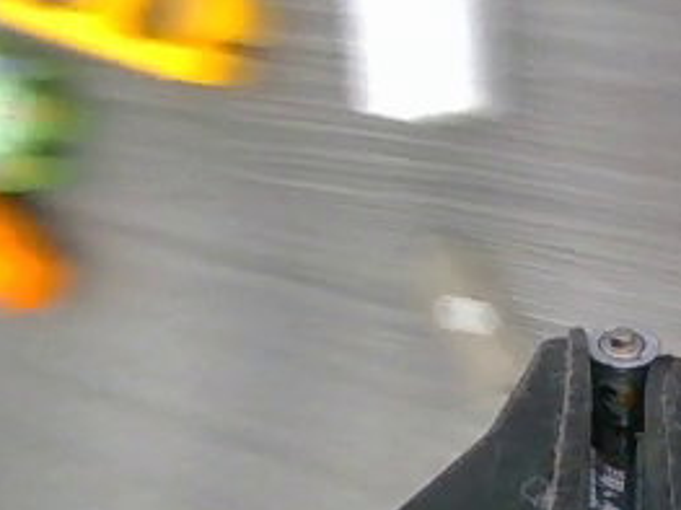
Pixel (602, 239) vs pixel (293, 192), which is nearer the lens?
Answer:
pixel (602, 239)
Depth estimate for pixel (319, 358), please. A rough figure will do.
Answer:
about 0.40 meters
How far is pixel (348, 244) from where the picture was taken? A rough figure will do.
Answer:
about 0.39 meters
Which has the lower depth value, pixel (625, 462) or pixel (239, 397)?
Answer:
pixel (625, 462)
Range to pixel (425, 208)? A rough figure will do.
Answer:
about 0.37 meters
